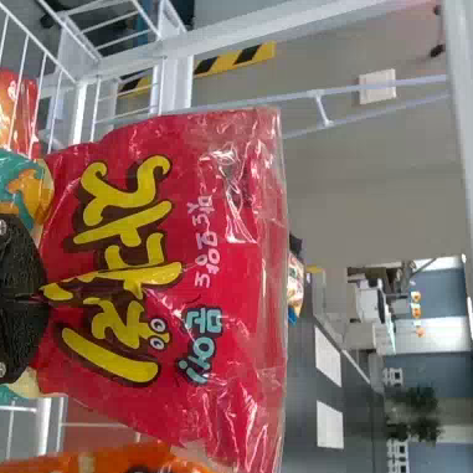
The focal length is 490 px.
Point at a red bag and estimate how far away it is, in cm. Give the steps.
Location: (164, 245)
Endpoints: (158, 437), (169, 117)
Size in pixels = sqrt((169 - 158)^2 + (437 - 117)^2) = 320 px
Real size ≈ 12.9 cm
Depth = focal length * real size / size in pixels = 490 * 12.9 / 320 = 19.8 cm
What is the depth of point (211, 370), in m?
0.179
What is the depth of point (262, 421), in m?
0.187
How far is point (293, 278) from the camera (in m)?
1.544
